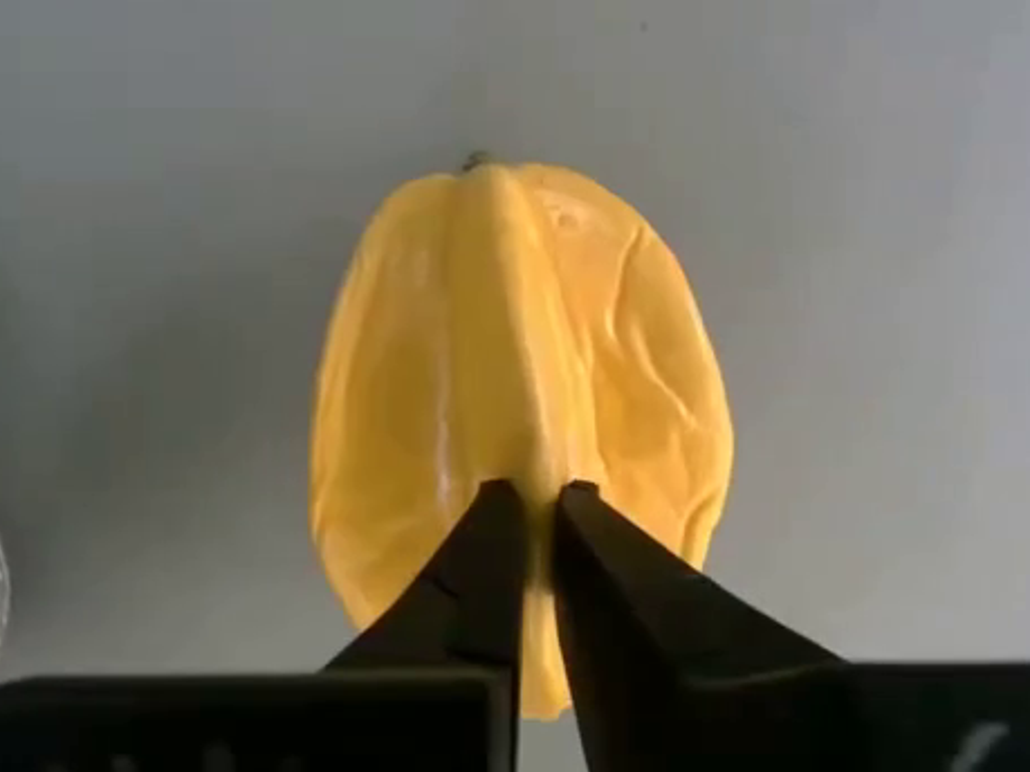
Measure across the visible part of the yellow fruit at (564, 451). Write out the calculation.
Physical span ≈ 7.0 cm
Edge pixels: (329, 324), (712, 531)
Span in pixels = √((712 − 329)² + (531 − 324)²) = 435 px
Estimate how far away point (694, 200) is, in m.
0.154
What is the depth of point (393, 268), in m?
0.118
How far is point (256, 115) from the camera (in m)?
0.142
